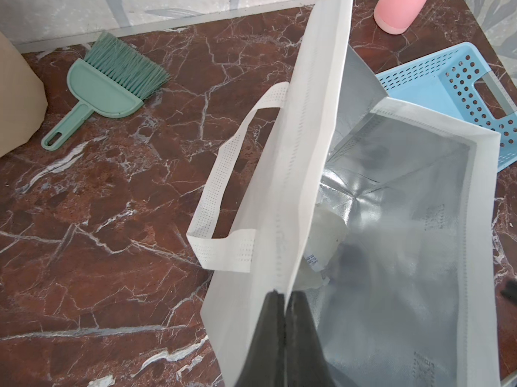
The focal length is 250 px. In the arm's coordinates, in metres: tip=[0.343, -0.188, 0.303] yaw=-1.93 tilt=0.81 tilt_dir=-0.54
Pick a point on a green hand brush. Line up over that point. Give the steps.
Green hand brush: pixel (105, 90)
Spot straight below the gripper: (248, 266)
Error right in the image ≈ -0.238 m
Error up in the image ≈ 0.246 m
Image right, in the arm's axes = (cos(yaw), sin(yaw)) = (cos(-1.93), sin(-1.93)) = (-0.352, -0.936)
Image up, in the arm's axes = (-sin(yaw), cos(yaw)) = (0.936, -0.352)
Move = error right · image right + error up · image up = -0.238 · (-0.352, -0.936) + 0.246 · (0.936, -0.352) = (0.314, 0.136) m
New position = tip + move = (0.343, -0.188) + (0.314, 0.136) = (0.657, -0.052) m
Length of the move = √(0.314² + 0.136²) = 0.342 m
Lined up before moving (within 0.02 m)? 0.342 ≥ 0.02, so no
